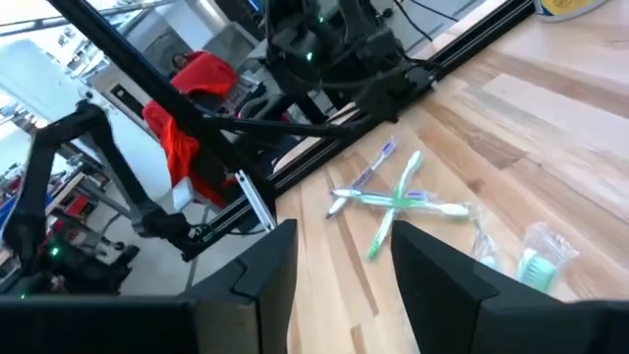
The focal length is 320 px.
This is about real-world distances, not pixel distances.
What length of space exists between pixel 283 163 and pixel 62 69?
14.103ft

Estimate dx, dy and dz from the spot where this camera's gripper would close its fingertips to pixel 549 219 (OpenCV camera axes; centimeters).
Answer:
(23.8, 2.5, 22.5)

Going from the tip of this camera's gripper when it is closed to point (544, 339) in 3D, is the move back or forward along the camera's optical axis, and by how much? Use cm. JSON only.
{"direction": "back", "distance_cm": 6.5}

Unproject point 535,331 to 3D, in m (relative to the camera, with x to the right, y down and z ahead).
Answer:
(0.032, 0.022, 0.045)

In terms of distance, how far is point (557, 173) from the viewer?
36.3cm

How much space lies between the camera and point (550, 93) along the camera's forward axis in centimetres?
44.6

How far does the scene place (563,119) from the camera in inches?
15.98

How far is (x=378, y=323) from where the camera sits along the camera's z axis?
0.376m

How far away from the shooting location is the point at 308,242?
21.98 inches

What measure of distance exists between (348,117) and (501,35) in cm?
34.8

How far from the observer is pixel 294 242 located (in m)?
0.095

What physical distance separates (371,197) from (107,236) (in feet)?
14.444

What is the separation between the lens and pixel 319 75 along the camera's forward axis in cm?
44.4

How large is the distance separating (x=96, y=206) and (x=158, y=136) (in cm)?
328.6

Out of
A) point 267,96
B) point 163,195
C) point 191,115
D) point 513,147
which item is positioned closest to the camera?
point 513,147

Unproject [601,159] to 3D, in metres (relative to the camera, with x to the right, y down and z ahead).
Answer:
(0.312, -0.021, 0.343)

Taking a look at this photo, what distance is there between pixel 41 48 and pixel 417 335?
196.02 inches

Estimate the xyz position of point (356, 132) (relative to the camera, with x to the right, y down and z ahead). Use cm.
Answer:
(8.9, -9.8, 67.7)

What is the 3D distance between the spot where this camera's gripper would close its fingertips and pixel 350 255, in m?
0.381

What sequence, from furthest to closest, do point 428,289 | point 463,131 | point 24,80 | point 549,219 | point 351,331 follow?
point 24,80, point 463,131, point 351,331, point 549,219, point 428,289

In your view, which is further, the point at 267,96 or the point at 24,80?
the point at 24,80

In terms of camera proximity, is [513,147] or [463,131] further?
[463,131]

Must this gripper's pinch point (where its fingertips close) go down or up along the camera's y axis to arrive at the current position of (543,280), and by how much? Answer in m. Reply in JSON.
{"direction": "down", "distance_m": 0.079}

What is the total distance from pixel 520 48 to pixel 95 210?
4790 millimetres

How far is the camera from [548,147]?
0.392 meters

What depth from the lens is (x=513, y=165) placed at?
15.99 inches

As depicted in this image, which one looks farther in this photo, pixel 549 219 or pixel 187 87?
pixel 187 87
